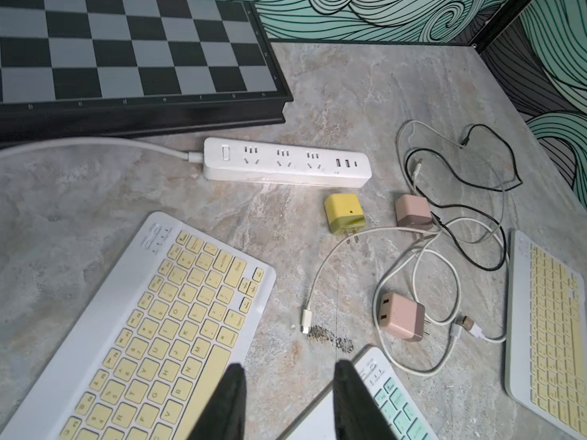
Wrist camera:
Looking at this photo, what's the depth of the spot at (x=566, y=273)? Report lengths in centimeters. Approximately 45.6 centimeters.
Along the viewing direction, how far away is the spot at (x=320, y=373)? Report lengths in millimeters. Looks like 285 millimeters.
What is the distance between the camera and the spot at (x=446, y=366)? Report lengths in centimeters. It's roughly 33.0 centimeters from the lens.
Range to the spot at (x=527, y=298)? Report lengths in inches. Roughly 16.0 inches from the viewpoint.
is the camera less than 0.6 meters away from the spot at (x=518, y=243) Yes
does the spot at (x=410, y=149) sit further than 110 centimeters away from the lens No
